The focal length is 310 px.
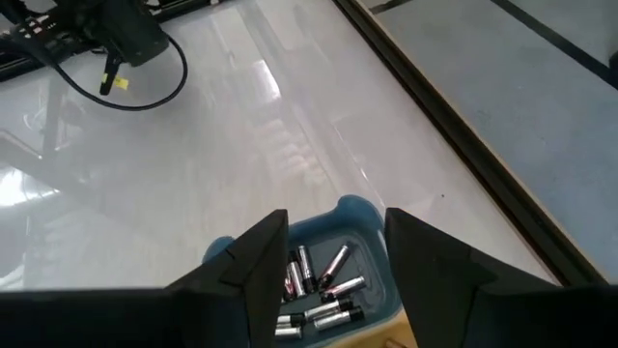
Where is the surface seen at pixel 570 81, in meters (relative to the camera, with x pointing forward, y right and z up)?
(1.404, 1.198, 0.420)

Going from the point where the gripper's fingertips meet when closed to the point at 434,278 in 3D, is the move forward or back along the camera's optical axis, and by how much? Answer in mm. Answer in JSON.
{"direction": "back", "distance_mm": 37}

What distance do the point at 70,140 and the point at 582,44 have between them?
6.739ft

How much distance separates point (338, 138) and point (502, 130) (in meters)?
1.248

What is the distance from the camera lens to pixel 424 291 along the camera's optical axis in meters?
0.077

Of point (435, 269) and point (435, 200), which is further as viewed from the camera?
point (435, 200)

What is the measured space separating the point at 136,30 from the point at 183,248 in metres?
0.249

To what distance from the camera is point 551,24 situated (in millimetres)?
1592

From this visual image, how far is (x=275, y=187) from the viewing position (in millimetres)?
362

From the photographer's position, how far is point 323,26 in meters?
0.511

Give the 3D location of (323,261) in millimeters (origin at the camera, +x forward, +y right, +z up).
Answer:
(303, 17, -85)

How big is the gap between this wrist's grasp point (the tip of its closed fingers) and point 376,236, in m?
0.181

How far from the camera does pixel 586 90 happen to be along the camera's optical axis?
4.486ft

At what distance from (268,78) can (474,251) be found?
0.433 m

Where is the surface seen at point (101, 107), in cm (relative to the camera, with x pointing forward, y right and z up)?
(48.9, -32.4, 10.5)

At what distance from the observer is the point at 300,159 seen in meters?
0.377

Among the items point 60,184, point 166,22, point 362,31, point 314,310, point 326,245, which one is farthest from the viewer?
point 166,22

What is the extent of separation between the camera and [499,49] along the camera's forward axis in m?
1.567

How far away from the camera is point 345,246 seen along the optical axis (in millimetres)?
303

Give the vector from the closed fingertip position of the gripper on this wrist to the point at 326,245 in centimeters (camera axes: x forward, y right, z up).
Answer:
(20.1, 0.9, -5.2)

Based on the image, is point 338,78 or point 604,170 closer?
point 338,78

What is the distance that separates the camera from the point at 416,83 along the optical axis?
39.8 centimetres

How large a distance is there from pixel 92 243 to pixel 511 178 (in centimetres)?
46.3

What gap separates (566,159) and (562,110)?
25.9 centimetres

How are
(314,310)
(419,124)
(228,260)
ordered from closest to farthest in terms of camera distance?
(228,260) → (314,310) → (419,124)

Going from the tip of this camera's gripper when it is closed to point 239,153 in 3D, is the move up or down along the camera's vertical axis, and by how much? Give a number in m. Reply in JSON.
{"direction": "up", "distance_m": 0.045}

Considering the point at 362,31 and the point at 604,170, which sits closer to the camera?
the point at 362,31
